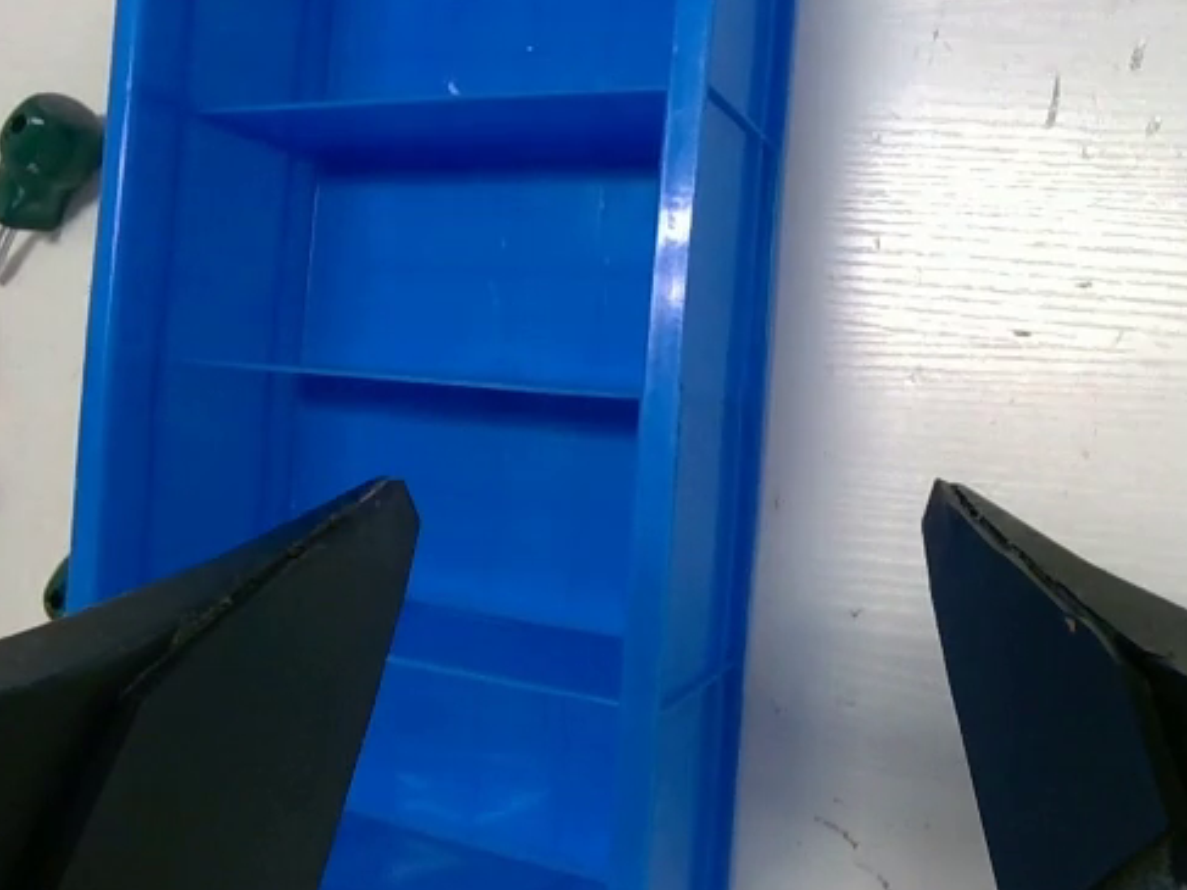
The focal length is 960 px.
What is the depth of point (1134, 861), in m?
0.08
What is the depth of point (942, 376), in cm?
28.3
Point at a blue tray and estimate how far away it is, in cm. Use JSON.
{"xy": [569, 164], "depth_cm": 32.7}
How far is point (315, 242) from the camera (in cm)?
35.6
